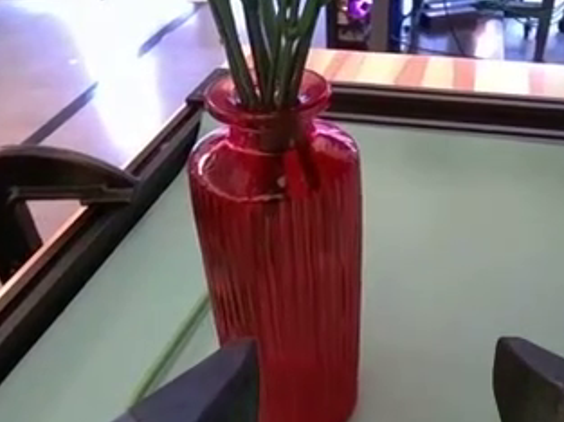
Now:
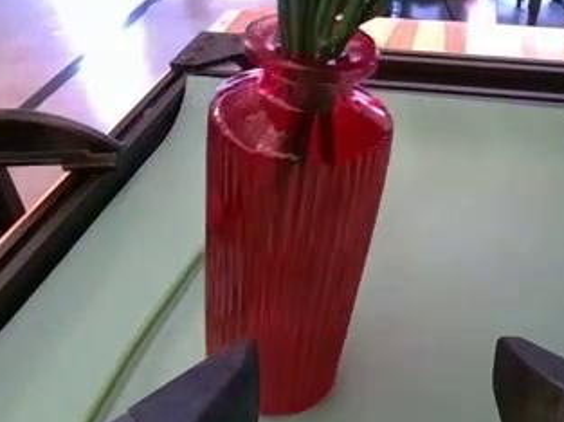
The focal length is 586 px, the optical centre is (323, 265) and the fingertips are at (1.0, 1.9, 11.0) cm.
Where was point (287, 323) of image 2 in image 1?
[302, 356]
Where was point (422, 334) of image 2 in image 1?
[432, 360]
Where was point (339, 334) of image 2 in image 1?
[352, 364]
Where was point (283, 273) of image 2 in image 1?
[283, 303]
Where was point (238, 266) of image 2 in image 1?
[238, 300]
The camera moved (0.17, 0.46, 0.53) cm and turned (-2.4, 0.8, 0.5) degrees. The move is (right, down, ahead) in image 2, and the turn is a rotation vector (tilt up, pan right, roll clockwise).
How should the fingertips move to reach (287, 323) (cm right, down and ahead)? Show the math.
Match in image 1: (302, 356)
Lens distortion: small
Corrected for the turn = (302, 356) rotated by (2.4, -0.8, -0.5) degrees = (295, 331)
Shift in x = 295 - 287 = 8 px, too small to triangulate
Depth by eye ≈ 18.8 cm
Right of the camera = (x - centre x) * depth / focal length = (287 - 323) * 18.8 / 586 = -1.2 cm
Down from the camera = (y - centre y) * depth / focal length = (323 - 265) * 18.8 / 586 = 1.9 cm
From the fingertips = (right, down, depth) - fingertips = (-1.2, 1.9, 18.8) - (1.0, 1.9, 11.0) = (-2.2, 0.0, 7.8) cm
Between the fingers? no
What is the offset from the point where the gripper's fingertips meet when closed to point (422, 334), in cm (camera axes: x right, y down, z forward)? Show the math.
Match in image 1: (432, 360)
Lens distortion: small
Corrected for the turn = (432, 360) rotated by (2.4, -0.8, -0.5) degrees = (424, 334)
Shift in x = 424 - 422 = 2 px, too small to triangulate
Depth by eye ≈ 24.3 cm
Right of the camera = (x - centre x) * depth / focal length = (422 - 323) * 24.3 / 586 = 4.1 cm
Down from the camera = (y - centre y) * depth / focal length = (334 - 265) * 24.3 / 586 = 2.9 cm
From the fingertips = (right, down, depth) - fingertips = (4.1, 2.9, 24.3) - (1.0, 1.9, 11.0) = (3.1, 1.0, 13.3) cm
Between the fingers? no
